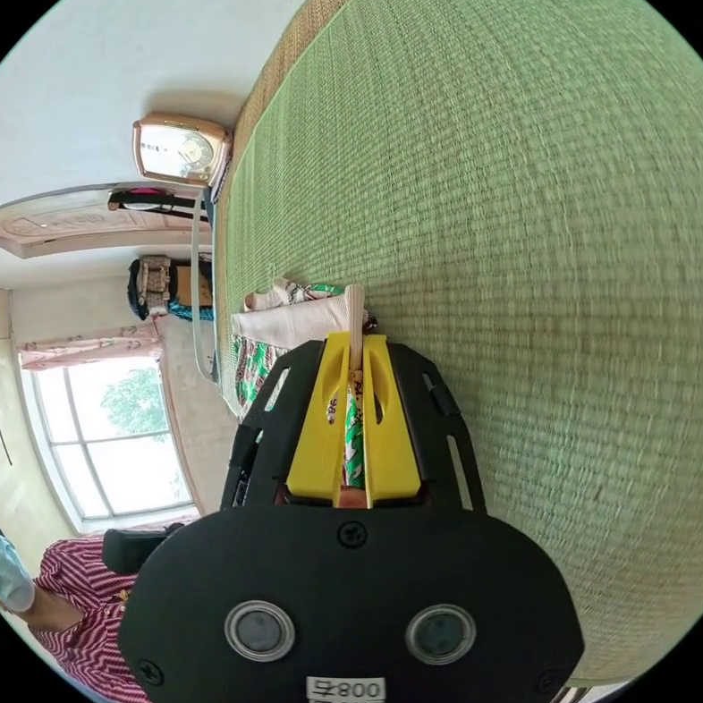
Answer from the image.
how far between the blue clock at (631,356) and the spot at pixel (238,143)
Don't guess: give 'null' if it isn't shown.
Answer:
null
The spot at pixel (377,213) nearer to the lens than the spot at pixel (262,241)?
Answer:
Yes.
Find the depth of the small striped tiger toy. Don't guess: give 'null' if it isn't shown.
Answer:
null
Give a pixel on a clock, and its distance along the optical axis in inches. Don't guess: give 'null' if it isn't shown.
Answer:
(181,148), 20 inches
